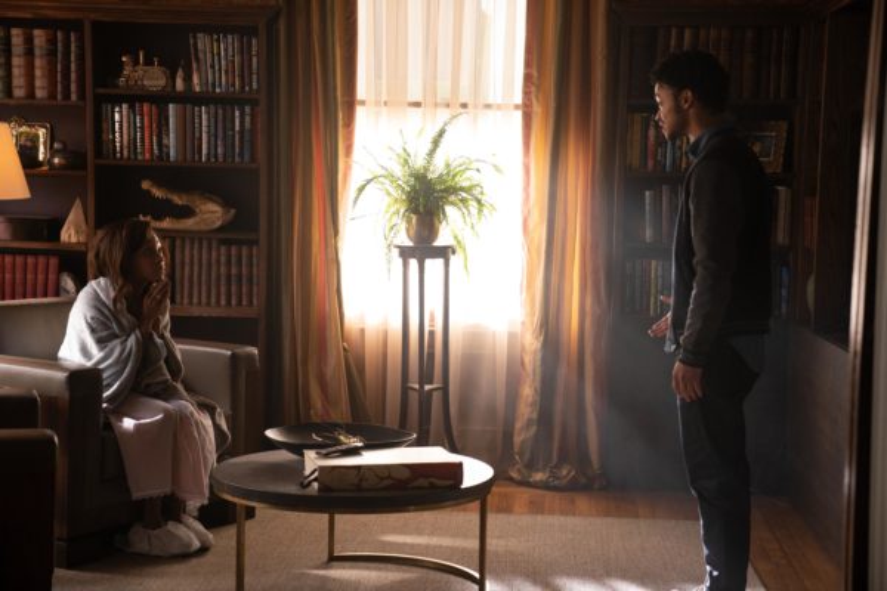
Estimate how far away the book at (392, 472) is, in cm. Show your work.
Opposite edges: (302, 472), (463, 465)
Actual size ≈ 40.3 cm
Size in the image = √((463 − 302)² + (472 − 465)²) = 161 px
Focal length ≈ 1210 px
Depth = focal length × actual size / size in the image = 1210 × 40.3 / 161 = 302.9 cm
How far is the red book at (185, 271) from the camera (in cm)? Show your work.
Opposite edges: (186, 238), (183, 304)
Actual size ≈ 27.5 cm
Size in the image = √((186 − 183)² + (304 − 238)²) = 66 px
Depth = focal length × actual size / size in the image = 1210 × 27.5 / 66 = 504.2 cm
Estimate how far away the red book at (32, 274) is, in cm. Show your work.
Opposite edges: (31, 254), (31, 298)
Actual size ≈ 18.4 cm
Size in the image = 298 − 254 = 44 px
Depth = focal length × actual size / size in the image = 1210 × 18.4 / 44 = 506.0 cm
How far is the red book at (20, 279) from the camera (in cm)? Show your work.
Opposite edges: (20, 254), (19, 299)
Actual size ≈ 19.1 cm
Size in the image = √((20 − 19)² + (299 − 254)²) = 45 px
Depth = focal length × actual size / size in the image = 1210 × 19.1 / 45 = 513.6 cm
